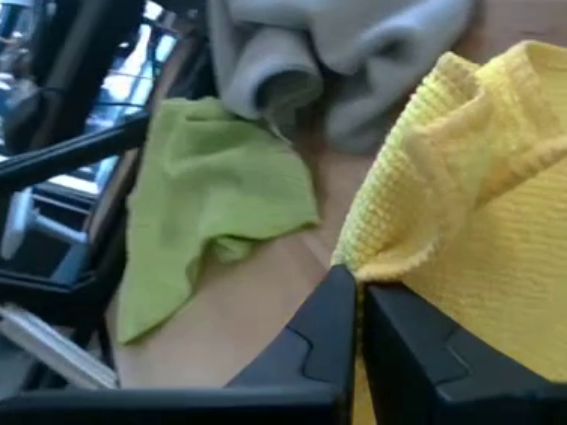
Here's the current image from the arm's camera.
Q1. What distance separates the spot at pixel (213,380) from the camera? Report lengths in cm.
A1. approximately 34.2 cm

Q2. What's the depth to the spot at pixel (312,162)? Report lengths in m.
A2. approximately 0.327 m

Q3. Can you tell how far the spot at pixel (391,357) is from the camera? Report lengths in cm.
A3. approximately 7.6 cm

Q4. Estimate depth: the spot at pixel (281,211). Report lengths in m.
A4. approximately 0.322 m

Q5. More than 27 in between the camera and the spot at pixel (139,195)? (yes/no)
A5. no

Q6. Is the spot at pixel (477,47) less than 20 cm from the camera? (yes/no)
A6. no

